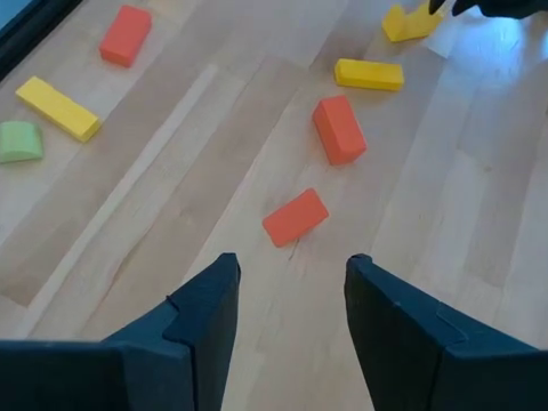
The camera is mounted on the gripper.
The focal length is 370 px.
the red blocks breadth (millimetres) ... 31
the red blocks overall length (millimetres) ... 58
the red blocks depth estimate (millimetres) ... 332
